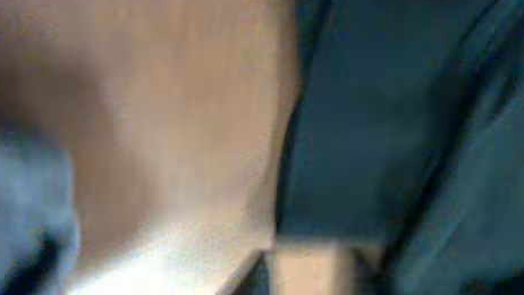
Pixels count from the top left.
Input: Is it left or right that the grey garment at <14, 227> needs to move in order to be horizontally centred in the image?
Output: Right
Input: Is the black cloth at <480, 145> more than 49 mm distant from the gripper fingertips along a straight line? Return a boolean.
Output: True
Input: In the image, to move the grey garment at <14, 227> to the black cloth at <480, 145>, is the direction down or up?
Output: Up
